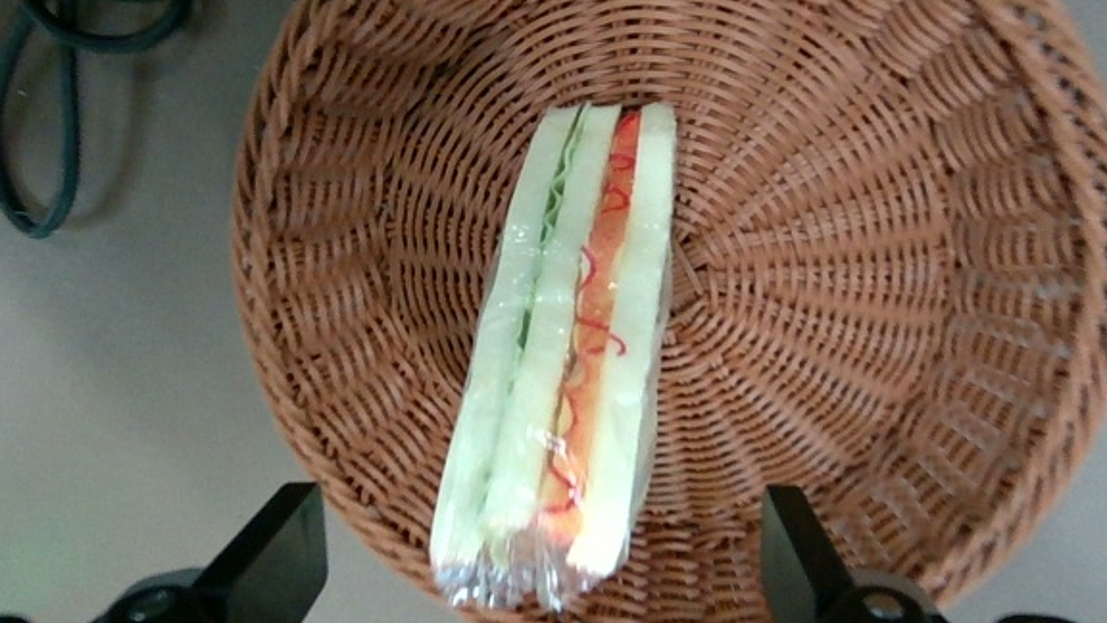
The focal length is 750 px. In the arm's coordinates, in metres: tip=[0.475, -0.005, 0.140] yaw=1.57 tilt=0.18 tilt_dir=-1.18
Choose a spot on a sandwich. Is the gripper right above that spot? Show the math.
Sandwich: at (564, 345)
Going straight down, the gripper lands at: (583, 417)
Gap right in the image ≈ -0.008 m
Gap up in the image ≈ 0.015 m
Image right, in the arm's axes = (cos(yaw), sin(yaw)) = (cos(1.57), sin(1.57)) = (0.001, 1.000)
Image up, in the arm's axes = (-sin(yaw), cos(yaw)) = (-1.000, 0.001)
Move = gap right × image right + gap up × image up = -0.008 × (0.001, 1.000) + 0.015 × (-1.000, 0.001) = (-0.015, -0.008) m
Goal = tip + move = (0.475, -0.005) + (-0.015, -0.008) = (0.460, -0.013) m
Distance to move = √((-0.015)² + (-0.008)²) = 0.017 m
Lined up (within 0.02 m)? 0.017 < 0.02, so yes
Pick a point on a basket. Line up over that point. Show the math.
Basket: at (908, 172)
Going straight down, the gripper lands at: (583, 417)
Gap right in the image ≈ 0.100 m
Gap up in the image ≈ 0.056 m
Image right, in the arm's axes = (cos(yaw), sin(yaw)) = (cos(1.57), sin(1.57)) = (0.001, 1.000)
Image up, in the arm's axes = (-sin(yaw), cos(yaw)) = (-1.000, 0.001)
Move = gap right × image right + gap up × image up = 0.100 × (0.001, 1.000) + 0.056 × (-1.000, 0.001) = (-0.056, 0.100) m
Goal = tip + move = (0.475, -0.005) + (-0.056, 0.100) = (0.419, 0.095) m
Distance to move = √((-0.056)² + 0.100²) = 0.115 m
Lined up already (within 0.02 m)? 0.115 ≥ 0.02, so no
